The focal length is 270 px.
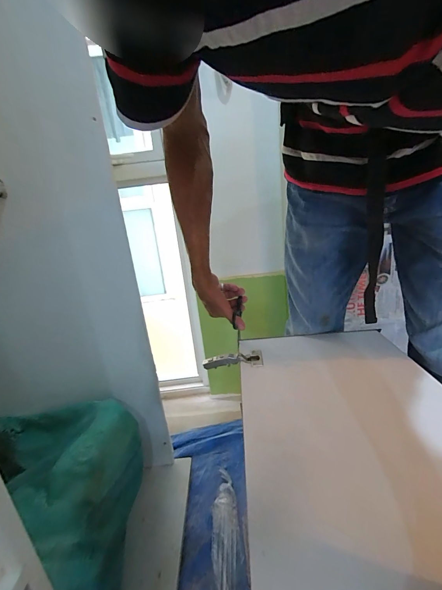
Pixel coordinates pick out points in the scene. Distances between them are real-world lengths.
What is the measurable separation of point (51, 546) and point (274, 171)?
1078 mm

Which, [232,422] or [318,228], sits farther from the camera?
[232,422]

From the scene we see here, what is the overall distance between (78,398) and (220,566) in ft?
1.705

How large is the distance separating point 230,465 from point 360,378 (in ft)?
1.963

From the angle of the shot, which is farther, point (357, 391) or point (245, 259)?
point (245, 259)

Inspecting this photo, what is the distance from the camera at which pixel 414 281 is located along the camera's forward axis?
1.577 feet

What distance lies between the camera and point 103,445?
1.894 ft

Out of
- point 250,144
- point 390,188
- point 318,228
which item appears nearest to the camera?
point 390,188

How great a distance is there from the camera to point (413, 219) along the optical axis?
0.406 meters

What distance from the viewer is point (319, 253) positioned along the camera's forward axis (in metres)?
0.520

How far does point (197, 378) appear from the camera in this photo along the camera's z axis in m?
1.209

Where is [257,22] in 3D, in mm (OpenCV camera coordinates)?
(25, -188, 185)

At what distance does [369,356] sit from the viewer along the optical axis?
19.81 inches

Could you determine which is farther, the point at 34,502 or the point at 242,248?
the point at 242,248

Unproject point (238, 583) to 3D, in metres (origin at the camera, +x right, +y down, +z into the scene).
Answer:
(0.037, 0.598, 0.553)

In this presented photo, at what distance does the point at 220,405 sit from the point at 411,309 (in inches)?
32.59

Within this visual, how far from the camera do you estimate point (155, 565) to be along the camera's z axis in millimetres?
588

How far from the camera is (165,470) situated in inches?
31.81

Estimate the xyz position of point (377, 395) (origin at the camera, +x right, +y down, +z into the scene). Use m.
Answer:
(0.241, 0.154, 0.410)

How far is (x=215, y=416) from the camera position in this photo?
1072 millimetres

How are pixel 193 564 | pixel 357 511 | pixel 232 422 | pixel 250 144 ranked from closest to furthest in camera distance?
pixel 357 511 → pixel 193 564 → pixel 250 144 → pixel 232 422

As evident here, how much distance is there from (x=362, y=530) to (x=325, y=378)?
0.752 ft

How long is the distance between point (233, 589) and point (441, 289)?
0.710 m
